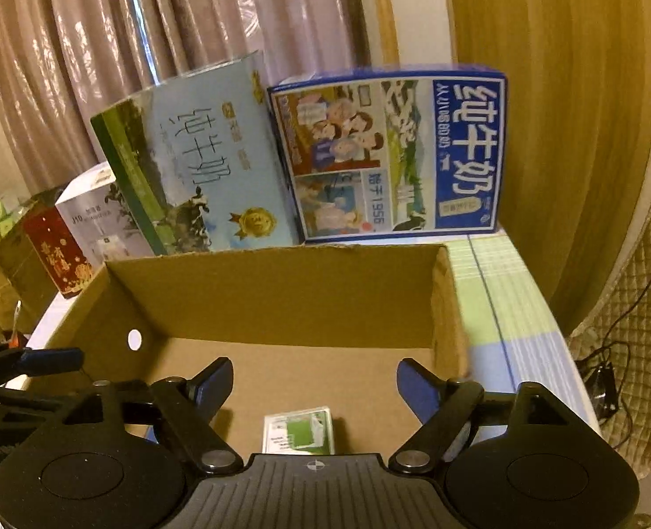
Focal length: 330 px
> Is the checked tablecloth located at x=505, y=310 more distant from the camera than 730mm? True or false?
False.
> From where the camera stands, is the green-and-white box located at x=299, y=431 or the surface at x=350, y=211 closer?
The green-and-white box located at x=299, y=431.
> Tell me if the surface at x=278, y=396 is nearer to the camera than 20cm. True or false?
False.
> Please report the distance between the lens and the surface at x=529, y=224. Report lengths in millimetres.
About 539mm.
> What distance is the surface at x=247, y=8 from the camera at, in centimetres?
About 88cm.
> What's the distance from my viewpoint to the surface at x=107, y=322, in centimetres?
About 29cm.
